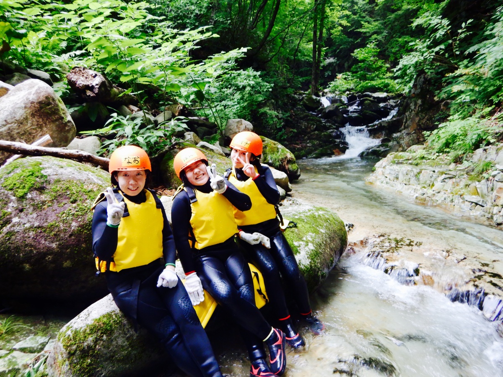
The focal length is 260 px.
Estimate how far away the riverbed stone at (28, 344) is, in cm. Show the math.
Endpoints: (12, 348), (49, 336)
Real span ≈ 35.8 cm
Span in pixels = √((49 - 12)² + (348 - 336)²) = 39 px
Depth = focal length × real span / span in pixels = 260 × 35.8 / 39 = 238.7 cm
